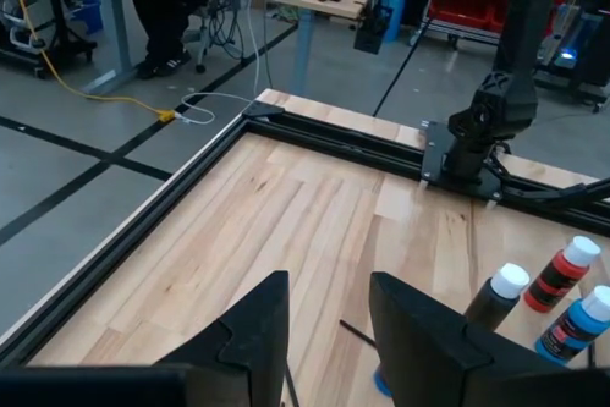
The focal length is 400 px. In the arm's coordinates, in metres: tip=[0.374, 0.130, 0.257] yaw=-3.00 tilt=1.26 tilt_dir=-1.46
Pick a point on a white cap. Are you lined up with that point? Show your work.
White cap: pixel (510, 280)
Spot straight below the gripper: below the picture
Gap right in the picture ≈ 0.208 m
Gap up in the picture ≈ 0.181 m
Picture right, in the arm's axes = (cos(yaw), sin(yaw)) = (cos(-3.00), sin(-3.00)) = (-0.990, -0.141)
Picture up, in the arm's axes = (-sin(yaw), cos(yaw)) = (0.141, -0.990)
Move = gap right · picture right + gap up · picture up = 0.208 · (-0.990, -0.141) + 0.181 · (0.141, -0.990) = (-0.180, -0.209) m
New position = tip + move = (0.374, 0.130) + (-0.180, -0.209) = (0.194, -0.079) m
Length of the move = √((-0.180)² + (-0.209)²) = 0.276 m
Lined up (within 0.02 m)? 0.276 ≥ 0.02, so no
